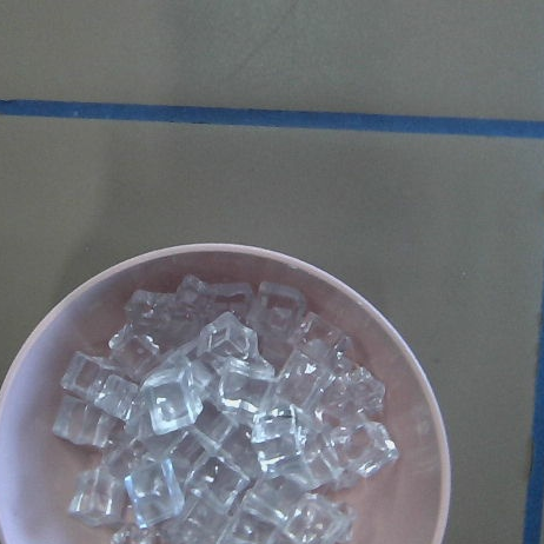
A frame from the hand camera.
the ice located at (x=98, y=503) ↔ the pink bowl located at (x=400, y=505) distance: 16 centimetres
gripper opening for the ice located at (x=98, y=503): 3 centimetres
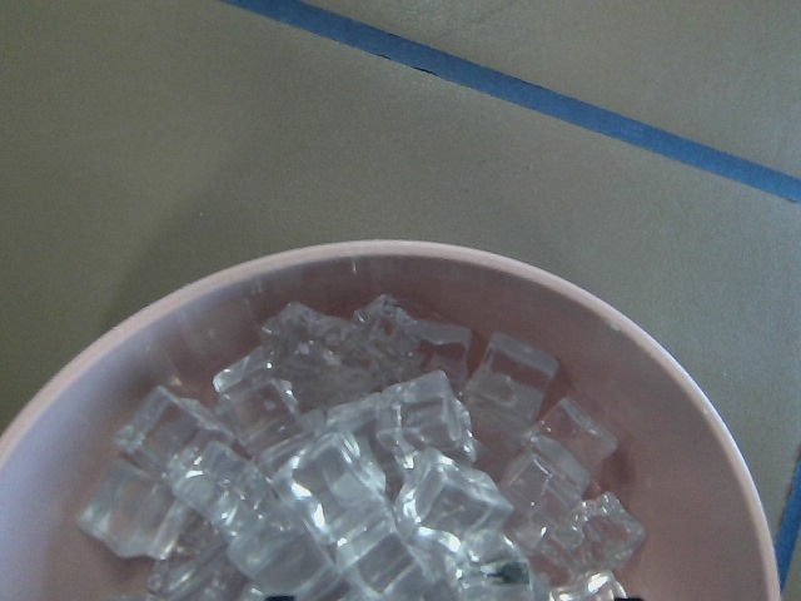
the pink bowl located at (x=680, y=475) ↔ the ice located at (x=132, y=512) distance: 16 centimetres
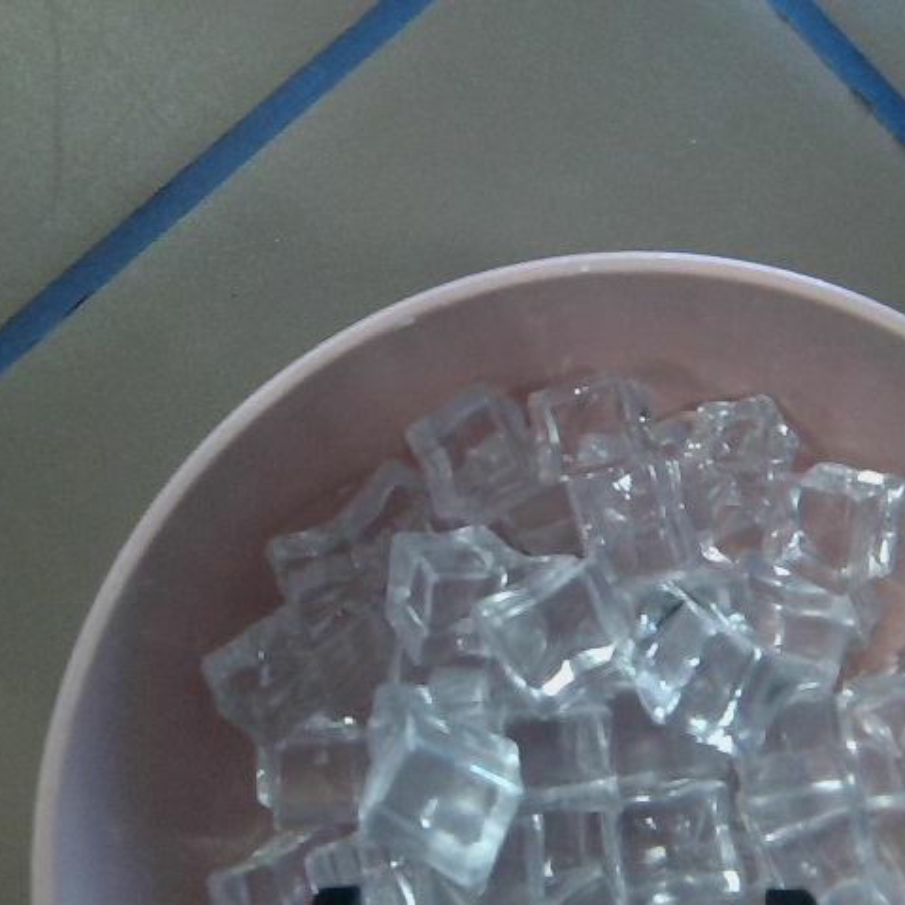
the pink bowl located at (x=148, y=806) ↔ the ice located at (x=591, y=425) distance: 12 centimetres
